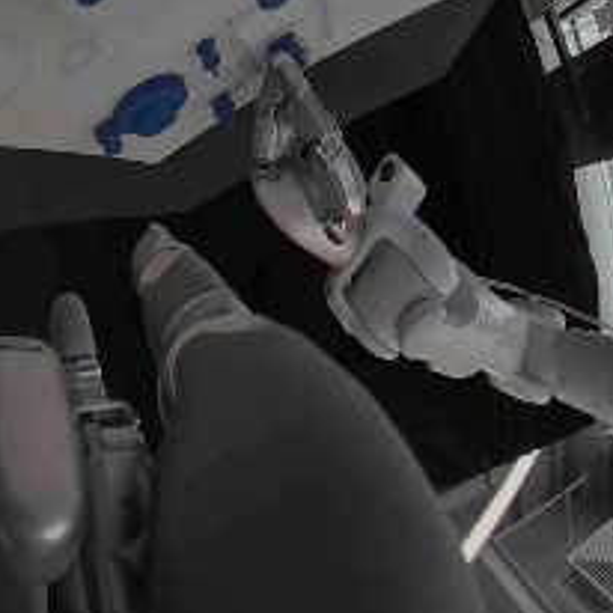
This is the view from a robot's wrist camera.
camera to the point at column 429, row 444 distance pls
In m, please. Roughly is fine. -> 1.43 m
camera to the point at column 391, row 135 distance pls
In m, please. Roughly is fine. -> 1.45 m
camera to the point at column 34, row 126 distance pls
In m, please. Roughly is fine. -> 0.22 m
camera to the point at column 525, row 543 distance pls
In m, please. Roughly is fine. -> 2.33 m
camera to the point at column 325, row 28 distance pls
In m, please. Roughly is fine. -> 0.33 m
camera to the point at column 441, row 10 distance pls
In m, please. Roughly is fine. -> 0.41 m
